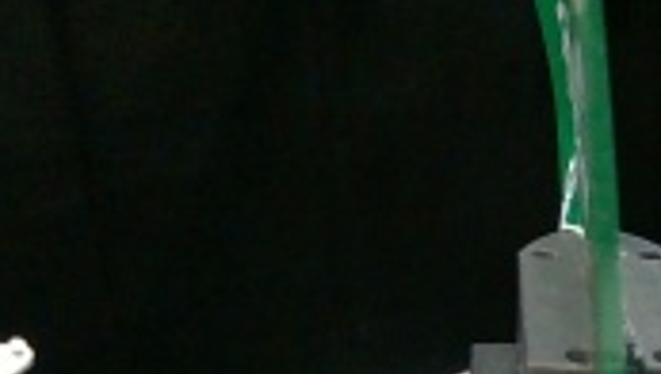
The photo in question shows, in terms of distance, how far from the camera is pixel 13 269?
1049 millimetres

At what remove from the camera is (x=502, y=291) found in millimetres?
1330

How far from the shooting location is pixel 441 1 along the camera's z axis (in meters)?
1.209

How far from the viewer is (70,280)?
1.072m

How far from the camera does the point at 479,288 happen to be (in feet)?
4.288

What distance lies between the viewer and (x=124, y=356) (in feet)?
3.619

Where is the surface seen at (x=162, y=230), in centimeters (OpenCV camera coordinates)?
(-20.1, 5.8, 110.3)

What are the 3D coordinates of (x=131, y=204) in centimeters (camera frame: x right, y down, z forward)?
(-23.2, 2.4, 108.6)

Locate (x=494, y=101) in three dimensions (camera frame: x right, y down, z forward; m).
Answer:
(0.254, -0.133, 1.270)

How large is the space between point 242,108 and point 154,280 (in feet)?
0.798

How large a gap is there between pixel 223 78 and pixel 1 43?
0.238m

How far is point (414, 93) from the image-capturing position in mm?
1213

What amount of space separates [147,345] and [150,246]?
128 mm

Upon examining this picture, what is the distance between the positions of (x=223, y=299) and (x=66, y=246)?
0.648ft

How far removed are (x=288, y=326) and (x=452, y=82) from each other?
0.426m

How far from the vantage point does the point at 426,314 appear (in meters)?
1.271

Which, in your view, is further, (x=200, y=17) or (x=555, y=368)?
(x=200, y=17)

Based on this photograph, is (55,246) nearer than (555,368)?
No

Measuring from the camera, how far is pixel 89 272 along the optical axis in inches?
42.46

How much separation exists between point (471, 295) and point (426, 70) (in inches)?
14.18

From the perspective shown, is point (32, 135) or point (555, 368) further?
point (32, 135)
